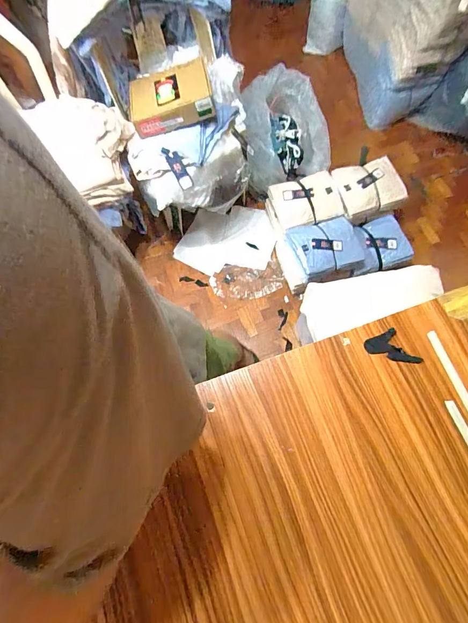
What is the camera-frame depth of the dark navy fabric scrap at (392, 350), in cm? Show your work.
Edges: (363, 344), (423, 361)
Actual size across the line of sight ≈ 8.9 cm
Size in the image = sqrt((423 - 363)^2 + (361 - 344)^2) = 62 px
Focal length ≈ 340 px
Distance = focal length * actual size / size in the image = 340 * 8.9 / 62 = 48.8 cm
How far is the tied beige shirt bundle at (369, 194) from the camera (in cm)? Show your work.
Edges: (340, 198), (400, 177)
Actual size across the line of sight ≈ 26.7 cm
Size in the image = sqrt((400 - 340)^2 + (198 - 177)^2) = 64 px
Distance = focal length * actual size / size in the image = 340 * 26.7 / 64 = 141.8 cm
